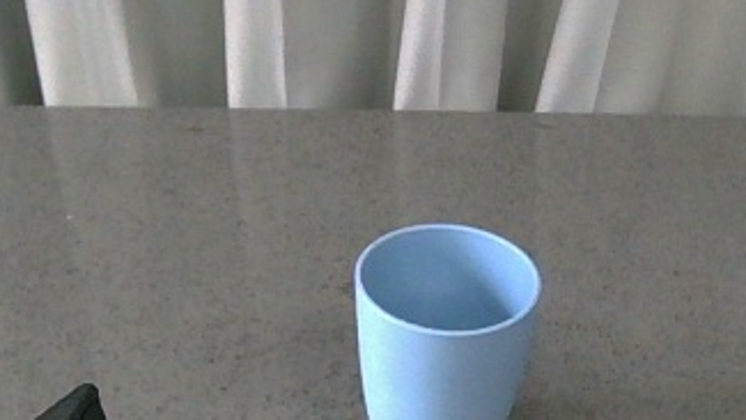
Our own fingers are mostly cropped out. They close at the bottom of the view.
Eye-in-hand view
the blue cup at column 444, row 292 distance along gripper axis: 277 millimetres
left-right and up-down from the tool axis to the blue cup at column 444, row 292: right: 15 millimetres and down: 171 millimetres
